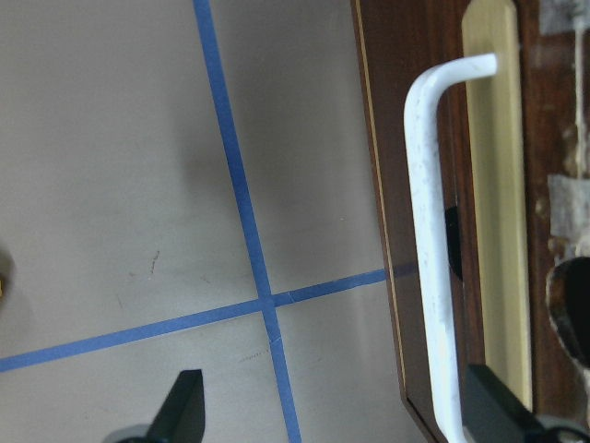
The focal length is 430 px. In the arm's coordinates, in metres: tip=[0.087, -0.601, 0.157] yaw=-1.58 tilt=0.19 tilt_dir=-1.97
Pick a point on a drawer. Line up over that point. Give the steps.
Drawer: at (383, 184)
Spot straight below the gripper: (276, 262)
Gap right in the picture ≈ 0.074 m
Gap up in the picture ≈ 0.057 m
Picture right, in the arm's axes = (cos(yaw), sin(yaw)) = (cos(-1.58), sin(-1.58)) = (-0.009, -1.000)
Picture up, in the arm's axes = (-sin(yaw), cos(yaw)) = (1.000, -0.009)
Move = gap right × picture right + gap up × picture up = 0.074 × (-0.009, -1.000) + 0.057 × (1.000, -0.009) = (0.056, -0.075) m
New position = tip + move = (0.087, -0.601) + (0.056, -0.075) = (0.143, -0.676) m
Distance to move = √(0.056² + (-0.075)²) = 0.094 m
Lined up before the move (within 0.02 m)? 0.094 ≥ 0.02, so no
